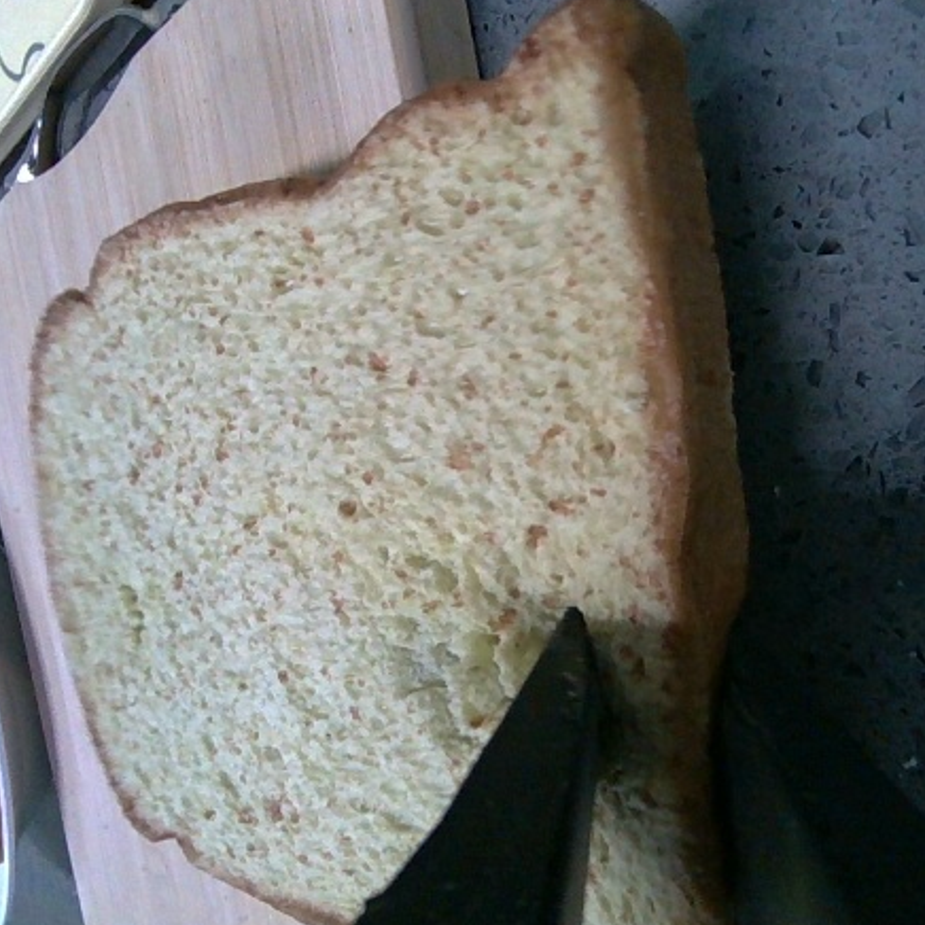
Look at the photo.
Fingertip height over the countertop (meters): 0.02
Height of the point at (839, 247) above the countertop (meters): 0.00
